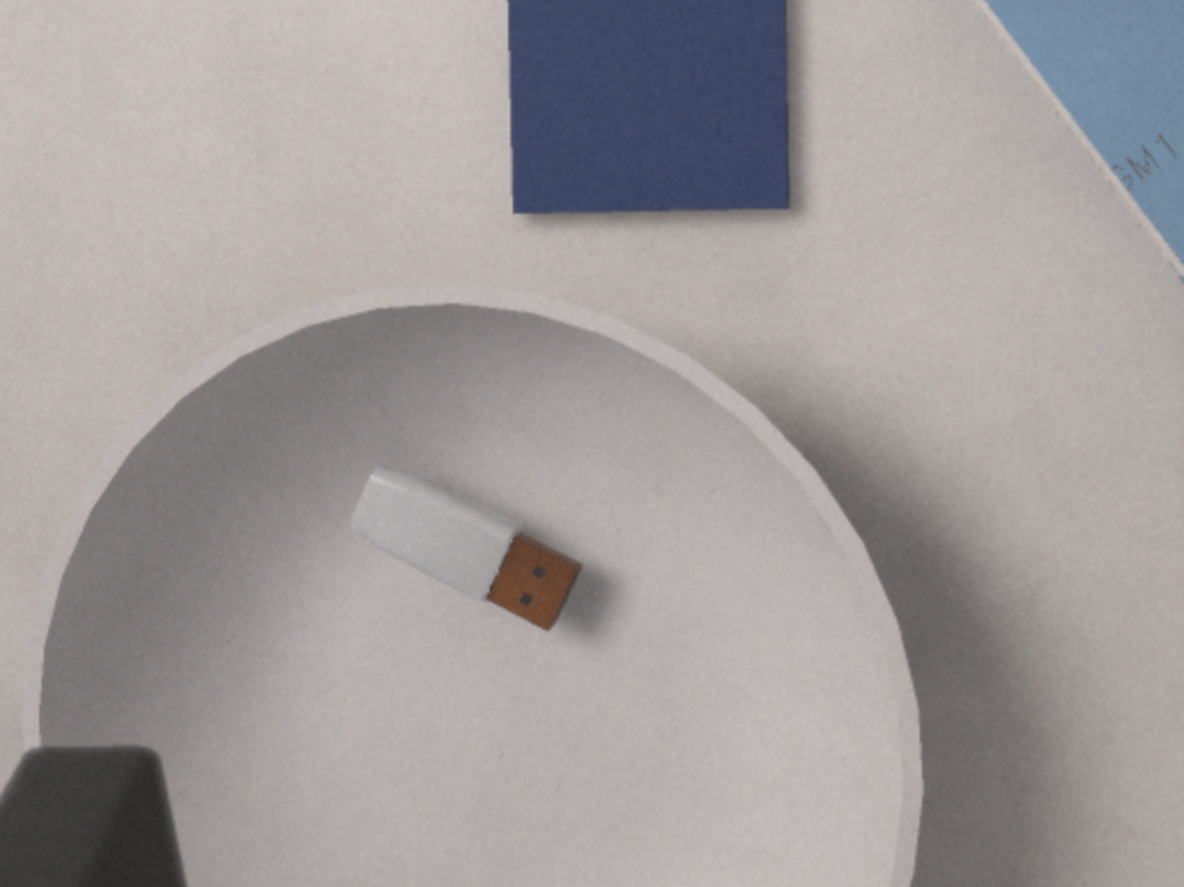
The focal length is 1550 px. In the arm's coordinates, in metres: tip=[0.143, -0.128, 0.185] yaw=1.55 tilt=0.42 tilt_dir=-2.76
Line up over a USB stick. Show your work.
USB stick: at (463, 545)
Going straight down, the gripper lands at: (870, 473)
Offset right in the image ≈ -0.067 m
Offset up in the image ≈ -0.011 m
Image right, in the arm's axes = (cos(yaw), sin(yaw)) = (cos(1.55), sin(1.55)) = (0.021, 1.000)
Image up, in the arm's axes = (-sin(yaw), cos(yaw)) = (-1.000, 0.021)
Move = offset right * image right + offset up * image up = -0.067 * (0.021, 1.000) + (-0.011) * (-1.000, 0.021) = (0.010, -0.067) m
New position = tip + move = (0.143, -0.128) + (0.010, -0.067) = (0.153, -0.195) m
Distance to move = sqrt(0.010^2 + (-0.067)^2) = 0.068 m
Lined up to begin with (within 0.02 m)? 0.068 >= 0.02, so no
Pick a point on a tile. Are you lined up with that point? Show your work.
Tile: at (649, 70)
Going straight down, the gripper lands at: (870, 473)
Offset right in the image ≈ -0.035 m
Offset up in the image ≈ 0.068 m
Image right, in the arm's axes = (cos(yaw), sin(yaw)) = (cos(1.55), sin(1.55)) = (0.021, 1.000)
Image up, in the arm's axes = (-sin(yaw), cos(yaw)) = (-1.000, 0.021)
Move = offset right * image right + offset up * image up = -0.035 * (0.021, 1.000) + 0.068 * (-1.000, 0.021) = (-0.069, -0.034) m
New position = tip + move = (0.143, -0.128) + (-0.069, -0.034) = (0.074, -0.162) m
Distance to move = sqrt((-0.069)^2 + (-0.034)^2) = 0.077 m
Lined up (within 0.02 m)? 0.077 >= 0.02, so no
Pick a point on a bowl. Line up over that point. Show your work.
Bowl: at (447, 706)
Going straight down, the gripper lands at: (870, 473)
Offset right in the image ≈ -0.074 m
Offset up in the image ≈ -0.042 m
Image right, in the arm's axes = (cos(yaw), sin(yaw)) = (cos(1.55), sin(1.55)) = (0.021, 1.000)
Image up, in the arm's axes = (-sin(yaw), cos(yaw)) = (-1.000, 0.021)
Move = offset right * image right + offset up * image up = -0.074 * (0.021, 1.000) + (-0.042) * (-1.000, 0.021) = (0.040, -0.075) m
New position = tip + move = (0.143, -0.128) + (0.040, -0.075) = (0.183, -0.203) m
Distance to move = sqrt(0.040^2 + (-0.075)^2) = 0.085 m
Lined up to begin with (within 0.02 m)? 0.085 >= 0.02, so no
